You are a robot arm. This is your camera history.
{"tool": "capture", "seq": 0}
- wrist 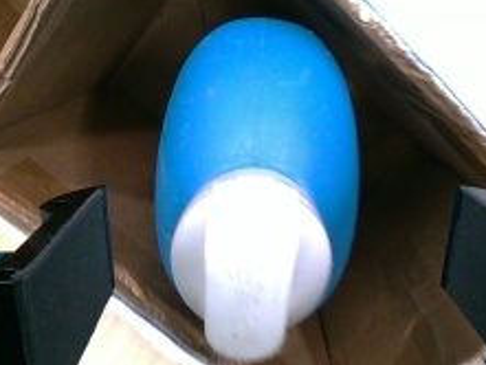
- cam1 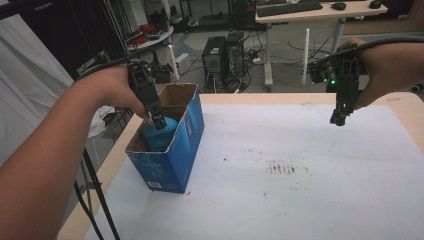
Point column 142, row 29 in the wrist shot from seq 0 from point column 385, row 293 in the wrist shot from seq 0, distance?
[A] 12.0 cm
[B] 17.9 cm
B
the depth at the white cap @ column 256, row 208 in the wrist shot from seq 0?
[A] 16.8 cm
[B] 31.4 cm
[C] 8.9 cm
C
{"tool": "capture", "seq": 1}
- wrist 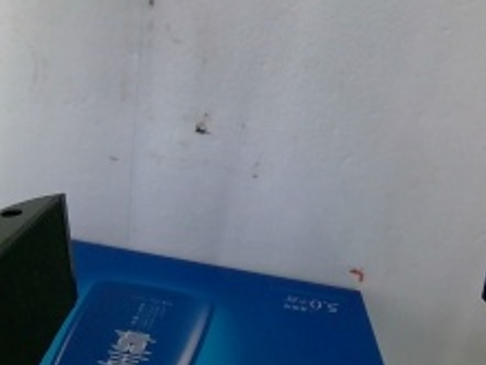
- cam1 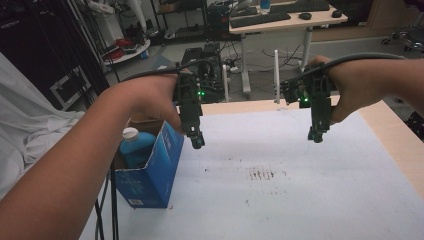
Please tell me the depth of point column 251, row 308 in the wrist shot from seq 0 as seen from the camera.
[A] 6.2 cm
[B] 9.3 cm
B
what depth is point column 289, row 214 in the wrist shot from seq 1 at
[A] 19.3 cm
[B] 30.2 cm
B
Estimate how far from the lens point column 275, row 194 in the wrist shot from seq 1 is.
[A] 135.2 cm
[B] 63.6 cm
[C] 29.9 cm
C
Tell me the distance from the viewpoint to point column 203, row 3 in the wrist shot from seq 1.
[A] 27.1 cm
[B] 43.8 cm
A
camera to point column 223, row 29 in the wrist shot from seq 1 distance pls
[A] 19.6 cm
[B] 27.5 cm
B
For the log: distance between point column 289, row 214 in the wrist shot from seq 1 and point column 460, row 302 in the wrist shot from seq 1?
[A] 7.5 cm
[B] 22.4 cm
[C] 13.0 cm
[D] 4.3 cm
C
